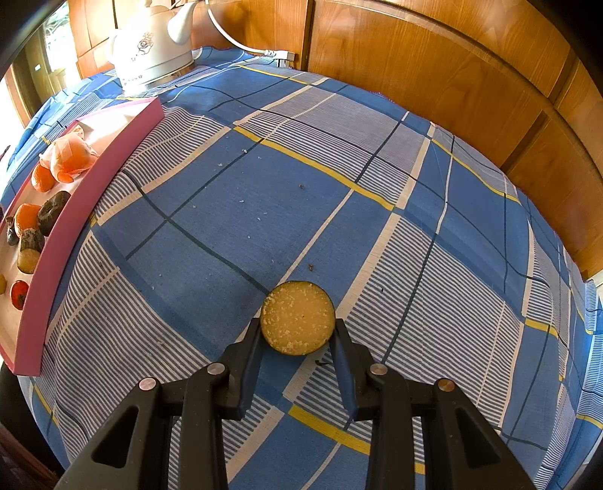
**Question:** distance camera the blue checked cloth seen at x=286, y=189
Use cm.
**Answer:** 16.6 centimeters

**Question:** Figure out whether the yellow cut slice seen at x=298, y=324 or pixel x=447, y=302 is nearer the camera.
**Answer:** The yellow cut slice seen at x=298, y=324

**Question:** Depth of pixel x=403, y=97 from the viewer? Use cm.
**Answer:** 26.4 centimeters

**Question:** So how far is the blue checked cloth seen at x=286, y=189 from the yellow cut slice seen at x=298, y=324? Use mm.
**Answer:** 105 millimeters

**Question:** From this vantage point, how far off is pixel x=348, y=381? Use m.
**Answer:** 0.076 meters

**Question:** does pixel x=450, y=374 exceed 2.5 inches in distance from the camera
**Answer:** Yep

